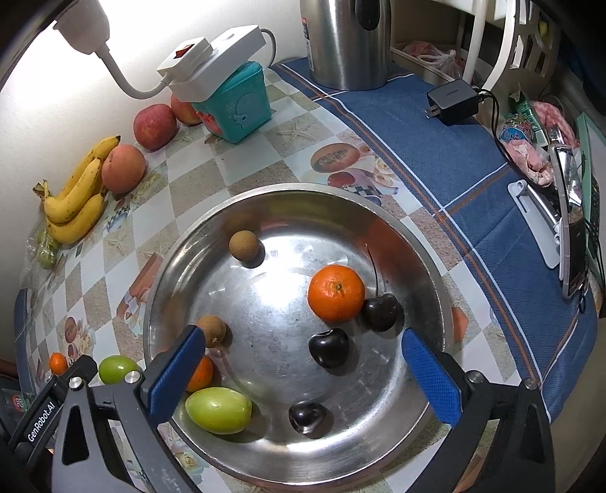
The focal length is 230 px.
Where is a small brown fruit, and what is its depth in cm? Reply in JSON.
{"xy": [213, 327], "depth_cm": 16.0}
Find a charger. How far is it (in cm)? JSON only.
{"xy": [453, 101], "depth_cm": 18.8}
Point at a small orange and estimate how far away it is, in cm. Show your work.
Pixel: (337, 291)
Edges: (328, 322), (344, 266)
Apparent size = √((344 − 328)² + (322 − 266)²) = 58 px
Actual size ≈ 3.9 cm
Distance = focal length × actual size / apparent size = 230 × 3.9 / 58 = 15.5 cm
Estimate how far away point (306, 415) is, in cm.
13.1
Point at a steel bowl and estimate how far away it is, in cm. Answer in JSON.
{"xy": [306, 226], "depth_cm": 19.0}
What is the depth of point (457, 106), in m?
0.189
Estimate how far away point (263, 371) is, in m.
0.164
